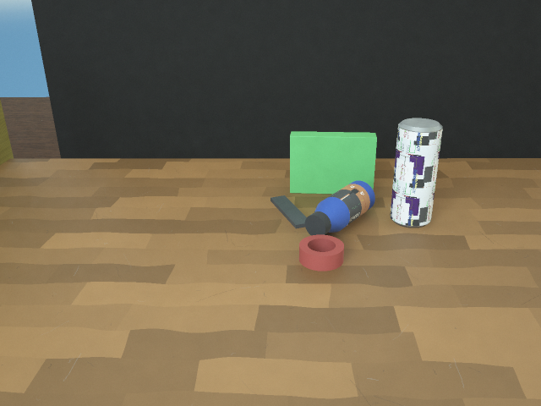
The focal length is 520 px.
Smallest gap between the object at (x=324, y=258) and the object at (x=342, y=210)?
~0.8 cm

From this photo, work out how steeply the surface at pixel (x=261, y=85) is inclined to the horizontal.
~90°

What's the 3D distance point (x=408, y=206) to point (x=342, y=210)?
~8.8 cm

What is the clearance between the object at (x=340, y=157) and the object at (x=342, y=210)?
~4.3 cm

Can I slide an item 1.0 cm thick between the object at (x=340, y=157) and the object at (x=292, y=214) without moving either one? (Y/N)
Y

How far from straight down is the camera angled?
~66°

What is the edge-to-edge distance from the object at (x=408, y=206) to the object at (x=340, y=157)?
~6.6 cm

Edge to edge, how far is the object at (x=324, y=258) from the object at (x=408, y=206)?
~11.0 cm

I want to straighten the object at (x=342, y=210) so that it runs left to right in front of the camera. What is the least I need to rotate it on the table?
~53°

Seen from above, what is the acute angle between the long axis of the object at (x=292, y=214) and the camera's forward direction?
~20°

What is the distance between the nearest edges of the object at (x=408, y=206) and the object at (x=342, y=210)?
~2.3 cm

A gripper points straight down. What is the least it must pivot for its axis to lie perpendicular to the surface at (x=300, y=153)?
~90°

